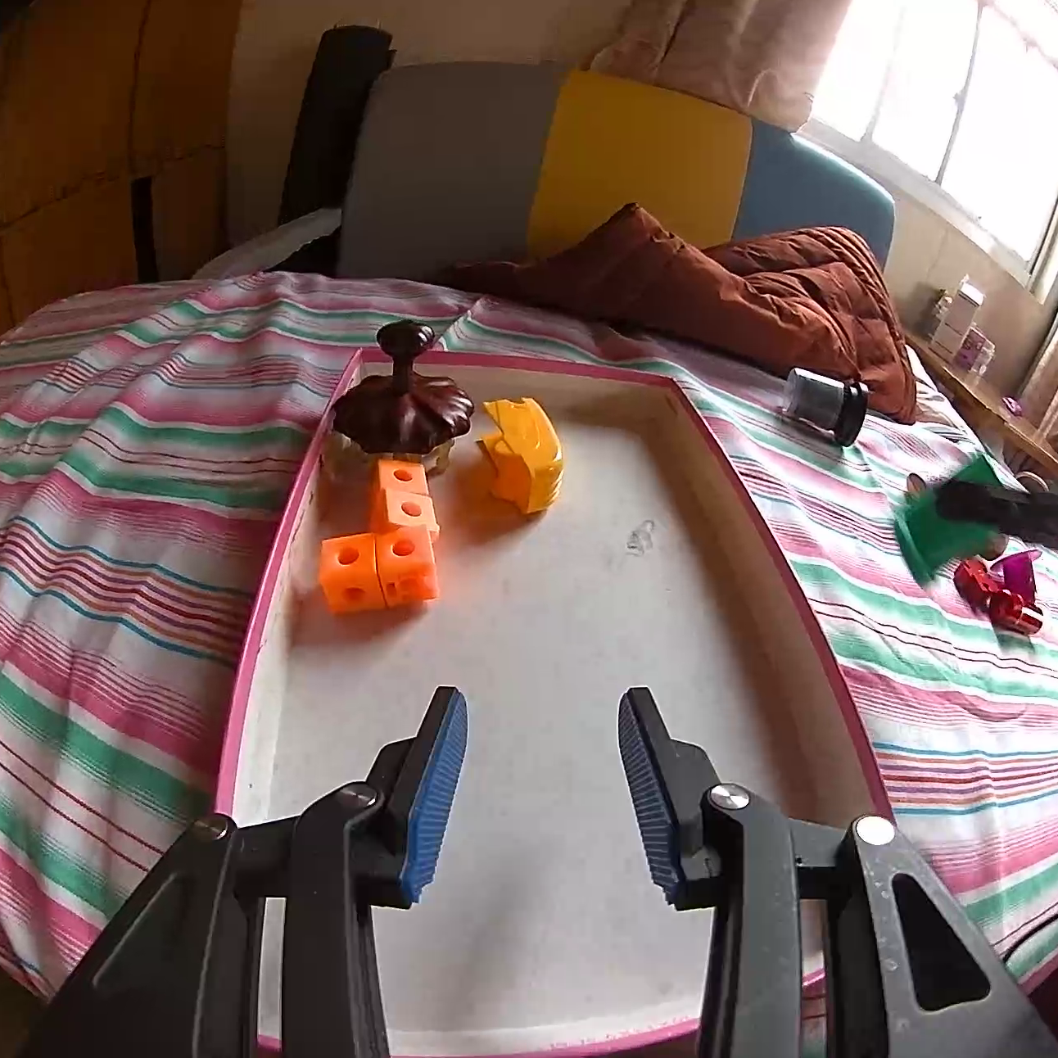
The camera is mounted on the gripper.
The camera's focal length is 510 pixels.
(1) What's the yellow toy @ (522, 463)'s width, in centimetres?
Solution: 3.3 centimetres wide.
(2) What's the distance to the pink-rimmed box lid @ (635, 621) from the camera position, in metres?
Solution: The camera is 0.190 metres from the pink-rimmed box lid @ (635, 621).
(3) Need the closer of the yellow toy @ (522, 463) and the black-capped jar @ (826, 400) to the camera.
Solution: the yellow toy
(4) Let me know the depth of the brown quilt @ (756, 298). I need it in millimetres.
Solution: Depth: 381 millimetres.
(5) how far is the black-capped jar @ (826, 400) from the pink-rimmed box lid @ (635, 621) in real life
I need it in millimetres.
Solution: ~286 millimetres
